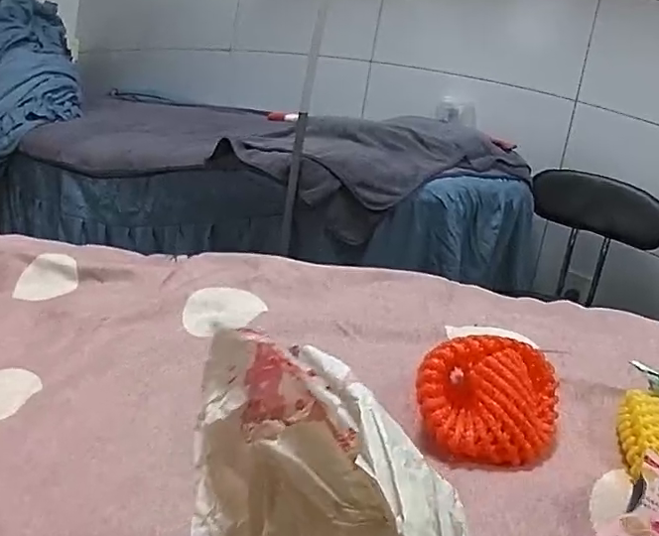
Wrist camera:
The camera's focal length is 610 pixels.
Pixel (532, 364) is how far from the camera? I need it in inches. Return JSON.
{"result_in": 12.5}
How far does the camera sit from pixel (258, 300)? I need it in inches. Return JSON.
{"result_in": 18.9}
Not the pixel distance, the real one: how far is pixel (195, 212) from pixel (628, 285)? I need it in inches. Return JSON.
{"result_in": 38.2}
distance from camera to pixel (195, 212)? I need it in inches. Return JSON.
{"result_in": 43.3}
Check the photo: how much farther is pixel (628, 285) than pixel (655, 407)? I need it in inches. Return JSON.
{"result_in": 40.1}
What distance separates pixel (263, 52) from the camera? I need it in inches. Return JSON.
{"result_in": 75.5}
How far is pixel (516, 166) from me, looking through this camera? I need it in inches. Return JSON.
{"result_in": 49.3}
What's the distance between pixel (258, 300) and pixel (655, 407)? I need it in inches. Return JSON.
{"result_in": 11.9}
